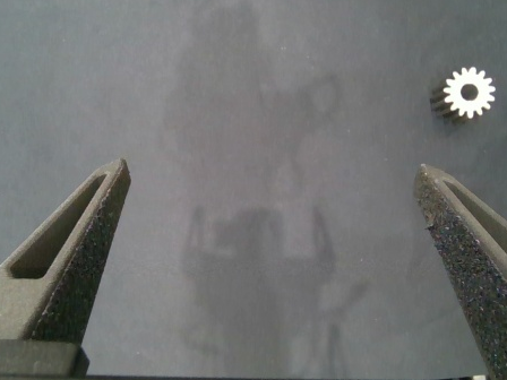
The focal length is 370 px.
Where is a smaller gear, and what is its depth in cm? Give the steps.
Position in the image: (463, 97)
Endpoints: (447, 79), (481, 114)
Apparent size = √((481 − 447)² + (114 − 79)²) = 49 px
Actual size ≈ 4.1 cm
Distance = focal length × actual size ÷ apparent size = 370 × 4.1 ÷ 49 = 31.0 cm
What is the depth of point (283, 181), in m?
0.335
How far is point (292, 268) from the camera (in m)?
0.331
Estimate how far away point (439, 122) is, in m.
0.333
